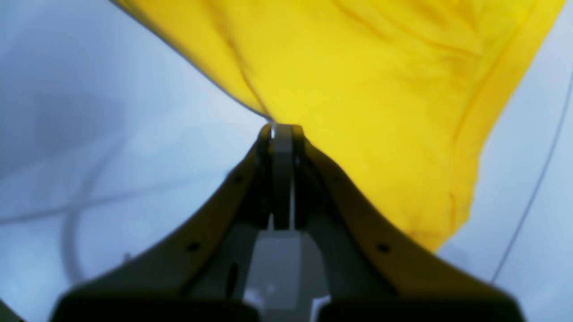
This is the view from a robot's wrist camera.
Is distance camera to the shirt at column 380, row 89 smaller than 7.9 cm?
No

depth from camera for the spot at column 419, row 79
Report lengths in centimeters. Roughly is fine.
17 cm

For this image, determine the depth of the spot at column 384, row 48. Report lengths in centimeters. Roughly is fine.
17 cm

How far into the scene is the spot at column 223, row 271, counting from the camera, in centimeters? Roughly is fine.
6 cm

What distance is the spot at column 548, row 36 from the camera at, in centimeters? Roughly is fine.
16 cm

